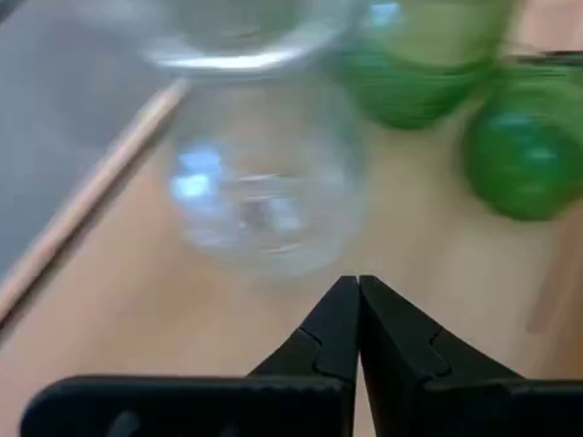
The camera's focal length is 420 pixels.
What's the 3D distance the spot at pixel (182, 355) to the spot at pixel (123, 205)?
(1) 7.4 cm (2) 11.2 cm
(1)
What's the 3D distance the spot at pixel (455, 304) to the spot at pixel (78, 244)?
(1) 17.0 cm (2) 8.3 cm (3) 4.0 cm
(1)
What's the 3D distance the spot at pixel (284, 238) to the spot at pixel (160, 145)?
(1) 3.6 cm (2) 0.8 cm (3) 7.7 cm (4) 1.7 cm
(3)
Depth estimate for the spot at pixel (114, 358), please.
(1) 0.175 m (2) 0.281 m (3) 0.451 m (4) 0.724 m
(1)
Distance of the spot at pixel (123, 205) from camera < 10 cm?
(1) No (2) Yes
(1)
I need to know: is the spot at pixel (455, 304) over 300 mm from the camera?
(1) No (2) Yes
(1)
